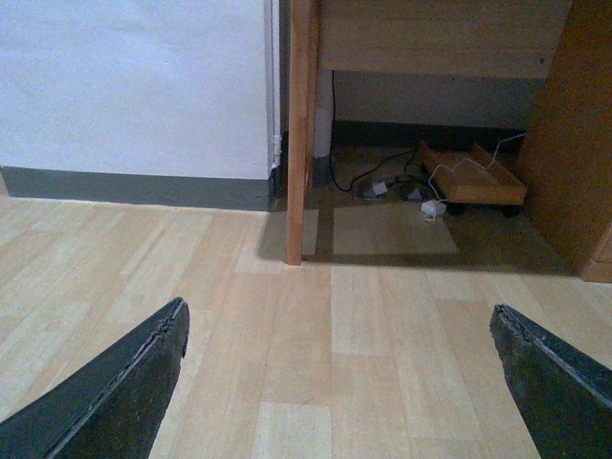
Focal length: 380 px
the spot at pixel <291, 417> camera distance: 621 mm
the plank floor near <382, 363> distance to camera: 720 mm
